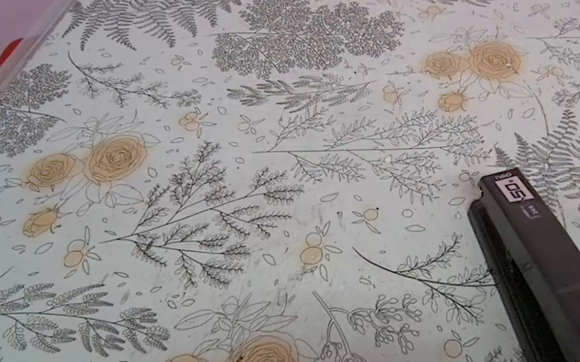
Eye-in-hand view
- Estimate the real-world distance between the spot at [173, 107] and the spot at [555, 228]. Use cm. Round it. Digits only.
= 28
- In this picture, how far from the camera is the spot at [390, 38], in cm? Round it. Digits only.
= 39
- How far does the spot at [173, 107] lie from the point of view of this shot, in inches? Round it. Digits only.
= 15
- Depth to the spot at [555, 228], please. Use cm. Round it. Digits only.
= 22
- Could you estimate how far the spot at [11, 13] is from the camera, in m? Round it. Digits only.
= 0.52
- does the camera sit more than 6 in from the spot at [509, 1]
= yes
